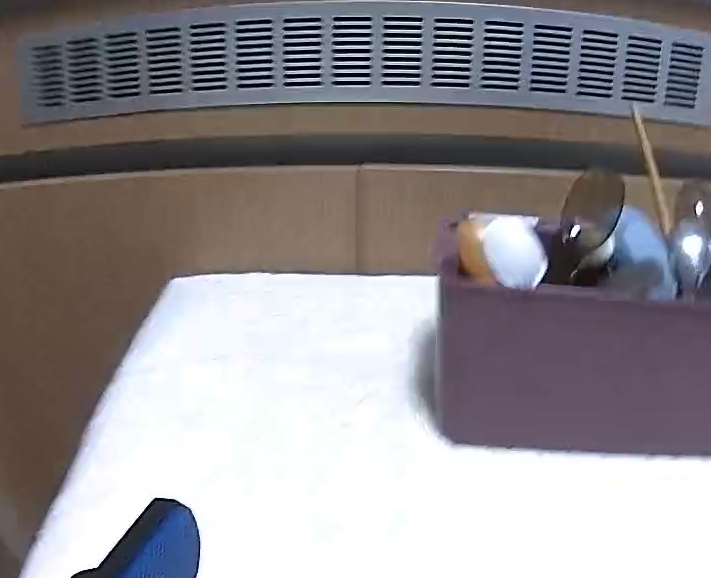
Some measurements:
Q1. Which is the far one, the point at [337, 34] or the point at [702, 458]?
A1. the point at [337, 34]

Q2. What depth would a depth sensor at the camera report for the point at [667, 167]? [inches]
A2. 18.5 inches

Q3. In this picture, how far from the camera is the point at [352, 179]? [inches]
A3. 19.5 inches

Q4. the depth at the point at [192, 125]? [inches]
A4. 18.9 inches

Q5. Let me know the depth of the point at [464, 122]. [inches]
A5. 18.2 inches

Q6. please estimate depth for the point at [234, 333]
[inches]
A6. 17.6 inches

